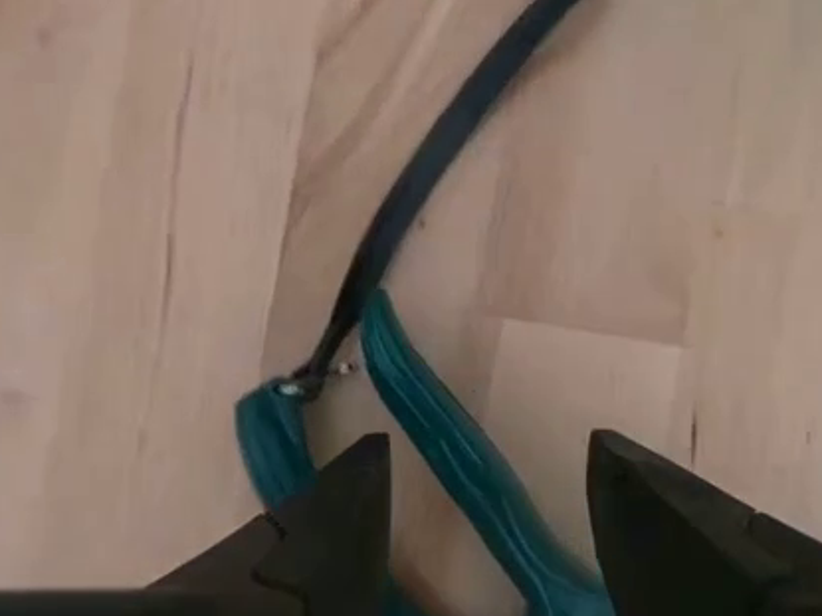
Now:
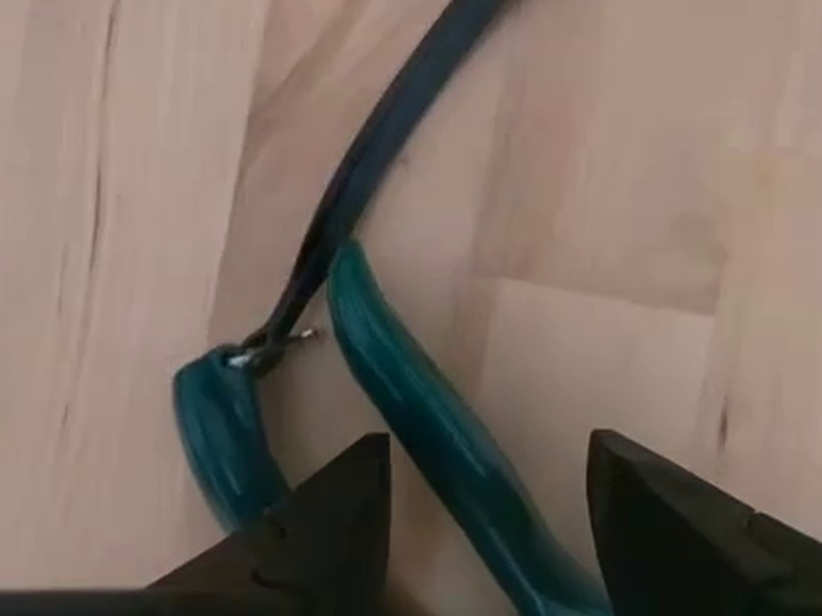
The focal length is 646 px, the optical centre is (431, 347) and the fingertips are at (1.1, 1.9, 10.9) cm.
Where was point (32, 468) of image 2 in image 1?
[114, 482]
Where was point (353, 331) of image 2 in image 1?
[380, 362]
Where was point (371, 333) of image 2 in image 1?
[395, 363]
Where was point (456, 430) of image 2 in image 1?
[467, 443]
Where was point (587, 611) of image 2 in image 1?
[583, 591]
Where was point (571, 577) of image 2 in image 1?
[566, 562]
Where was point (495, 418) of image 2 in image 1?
[500, 434]
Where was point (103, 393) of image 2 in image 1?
[175, 419]
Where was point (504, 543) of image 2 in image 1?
[509, 534]
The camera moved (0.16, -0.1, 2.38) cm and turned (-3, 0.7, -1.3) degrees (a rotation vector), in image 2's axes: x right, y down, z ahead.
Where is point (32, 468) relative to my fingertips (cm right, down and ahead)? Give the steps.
Same point in image 1: (114, 482)
Lens distortion: small
Corrected for the turn = (114, 482) rotated by (3, -0.7, 1.3) degrees = (105, 441)
Parallax in x = 105 - 32 = 73 px
Pixels from centre = 105 - 431 = -326 px
Depth = (focal length · move right - pixels from centre · move ahead) / parallax = (646 · 0.16 - (-326) · 2.38) / 73 = (103.36 - (-775.88)) / 73 = 879.24 / 73 = 12.0 cm
Right of the camera = (x - centre x) · depth / focal length = (32 - 431) · 12.0 / 646 = -7.4 cm
Down from the camera = (y - centre y) · depth / focal length = (468 - 347) · 12.0 / 646 = 2.2 cm
From the fingertips = (right, down, depth) - fingertips = (-7.4, 2.2, 12.0) - (1.1, 1.9, 10.9) = (-8.5, 0.3, 1.1) cm
Would closing now pinch that exact spot? no
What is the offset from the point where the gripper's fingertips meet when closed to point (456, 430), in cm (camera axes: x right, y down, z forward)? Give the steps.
Same point in image 1: (467, 443)
Lens distortion: small
Corrected for the turn = (467, 443) rotated by (3, -0.7, 1.3) degrees = (457, 409)
Parallax in y = 409 - 430 = -21 px
Pixels from centre = 409 - 347 = 62 px
Depth = (focal length · move down - pixels from centre · move ahead) / parallax = (646 · (-0.1) - 62 · 2.38) / (-21) = (-64.6 - 147.56) / (-21) = -212.16 / (-21) = 10.1 cm
Right of the camera = (x - centre x) · depth / focal length = (456 - 431) · 10.1 / 646 = 0.4 cm
Down from the camera = (y - centre y) · depth / focal length = (430 - 347) · 10.1 / 646 = 1.3 cm
From the fingertips = (right, down, depth) - fingertips = (0.4, 1.3, 10.1) - (1.1, 1.9, 10.9) = (-0.7, -0.6, -0.8) cm
Would closing now pinch that exact spot? yes
